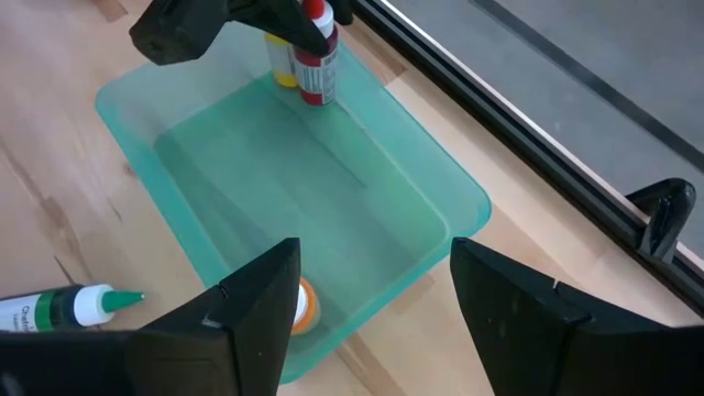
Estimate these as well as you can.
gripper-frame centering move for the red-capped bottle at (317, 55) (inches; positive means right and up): (-1.4, 2.4)
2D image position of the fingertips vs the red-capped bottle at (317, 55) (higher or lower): lower
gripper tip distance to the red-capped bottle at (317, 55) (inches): 7.6
